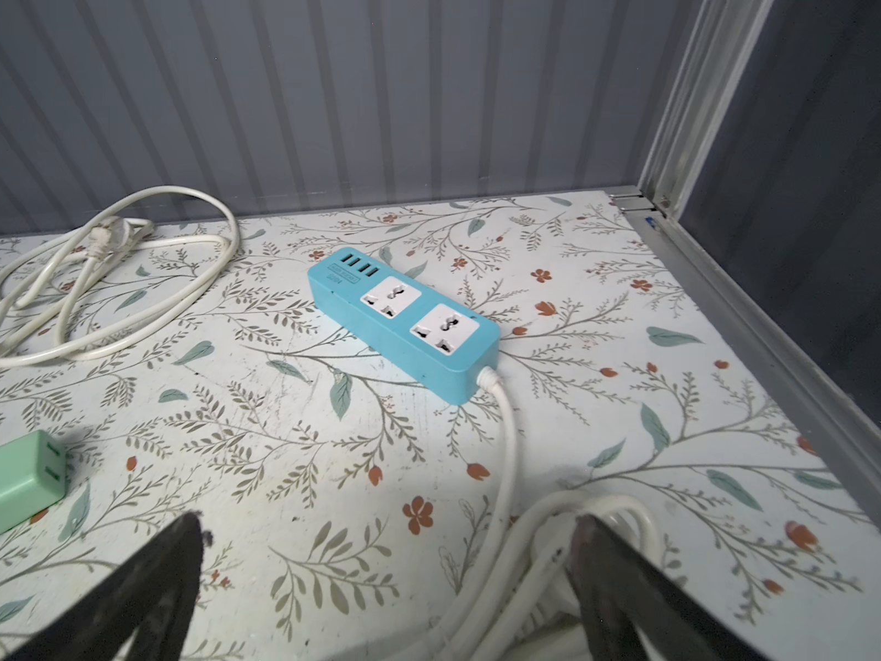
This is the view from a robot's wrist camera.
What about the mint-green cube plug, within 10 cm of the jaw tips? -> No
